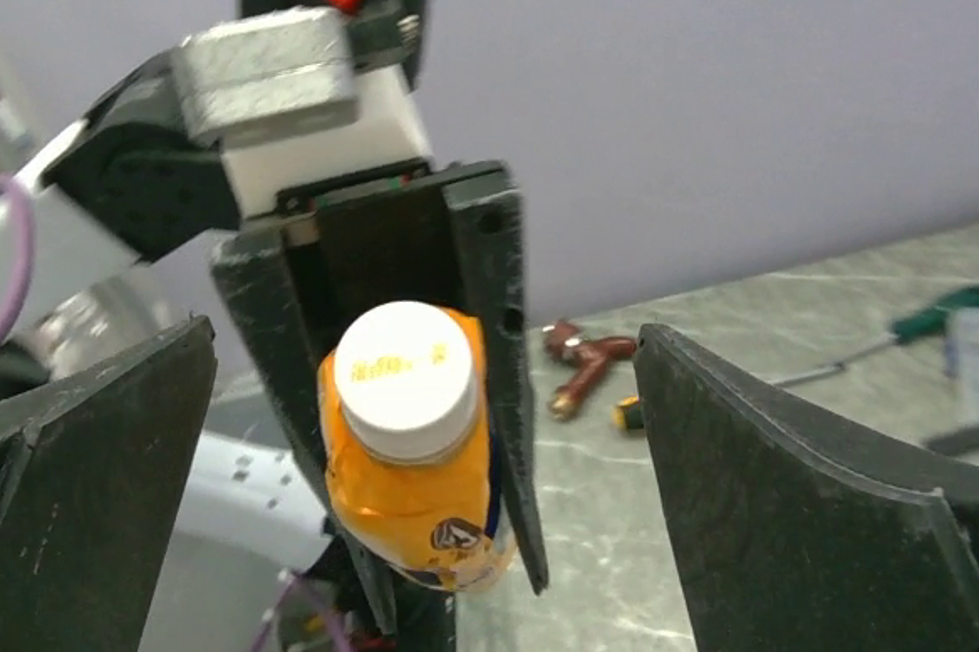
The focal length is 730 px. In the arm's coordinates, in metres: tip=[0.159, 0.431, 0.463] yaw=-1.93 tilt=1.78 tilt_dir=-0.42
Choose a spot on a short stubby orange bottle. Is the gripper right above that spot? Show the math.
Short stubby orange bottle: at (413, 460)
Where the gripper would land: (432, 363)
Offset right in the picture ≈ -0.010 m
Offset up in the picture ≈ -0.010 m
Picture right, in the arm's axes = (cos(yaw), sin(yaw)) = (cos(-1.93), sin(-1.93)) = (-0.352, -0.936)
Picture up, in the arm's axes = (-sin(yaw), cos(yaw)) = (0.936, -0.352)
Move = offset right · picture right + offset up · picture up = -0.010 · (-0.352, -0.936) + (-0.010) · (0.936, -0.352) = (-0.006, 0.013) m
New position = tip + move = (0.159, 0.431) + (-0.006, 0.013) = (0.153, 0.444) m
Length of the move = √((-0.006)² + 0.013²) = 0.014 m
Lined up (within 0.02 m)? 0.014 < 0.02, so yes
